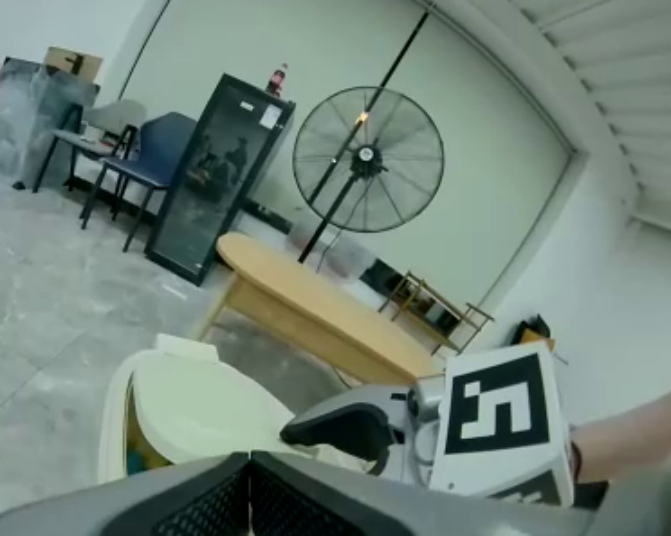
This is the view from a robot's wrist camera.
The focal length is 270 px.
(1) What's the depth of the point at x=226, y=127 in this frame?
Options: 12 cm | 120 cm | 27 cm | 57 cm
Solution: 120 cm
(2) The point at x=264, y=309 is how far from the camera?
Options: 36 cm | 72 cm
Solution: 72 cm
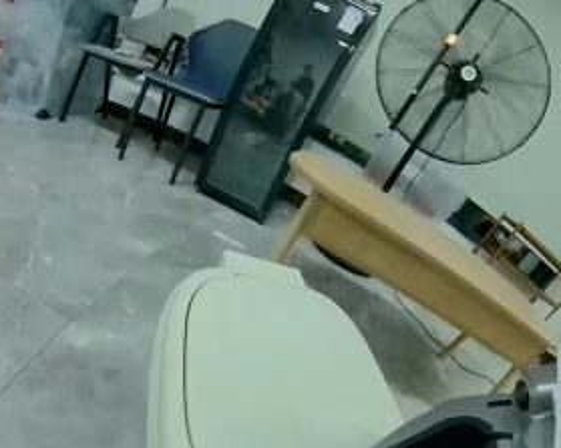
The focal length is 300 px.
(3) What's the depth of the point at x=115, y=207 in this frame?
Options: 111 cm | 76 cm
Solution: 111 cm
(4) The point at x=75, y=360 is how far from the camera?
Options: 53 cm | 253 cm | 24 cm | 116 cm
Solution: 53 cm
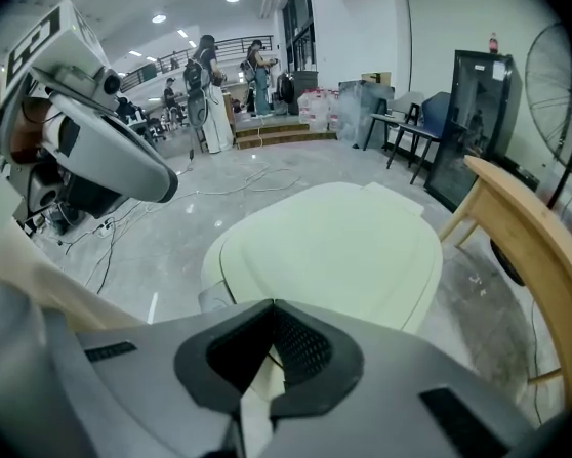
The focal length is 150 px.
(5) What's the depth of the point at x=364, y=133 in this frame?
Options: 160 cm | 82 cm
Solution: 160 cm
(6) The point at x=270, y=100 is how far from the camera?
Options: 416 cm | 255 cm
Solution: 255 cm
